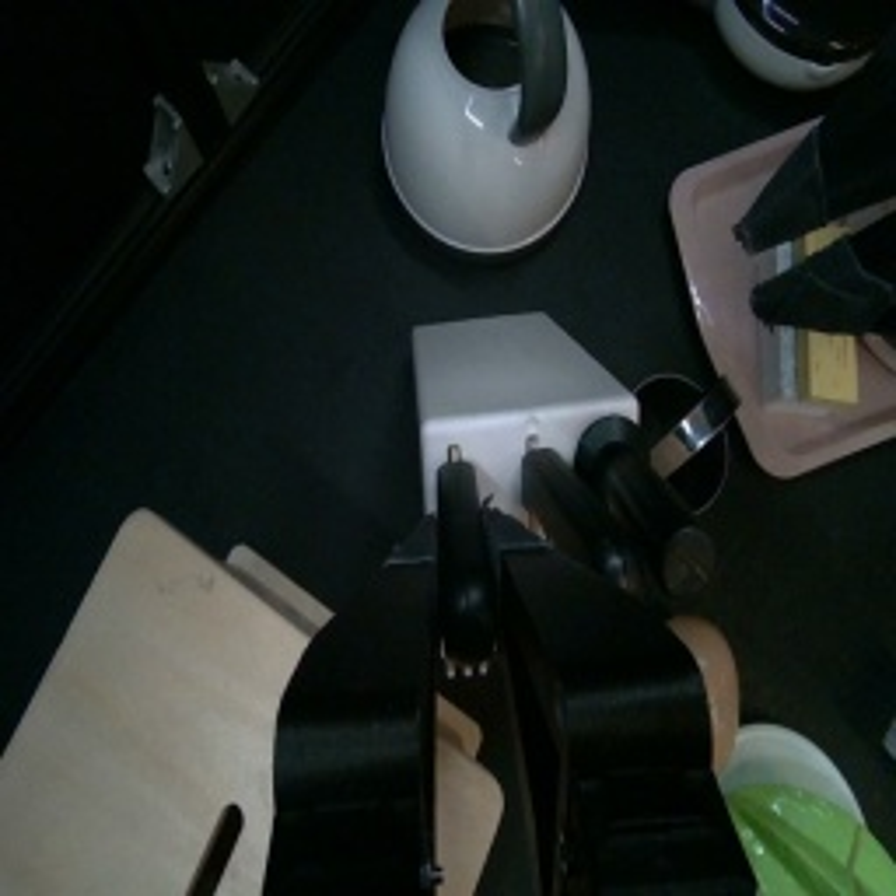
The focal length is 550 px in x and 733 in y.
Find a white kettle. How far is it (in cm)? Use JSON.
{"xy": [488, 117], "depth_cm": 28.1}
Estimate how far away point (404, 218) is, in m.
0.337
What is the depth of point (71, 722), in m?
0.175
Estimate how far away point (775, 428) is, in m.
0.309
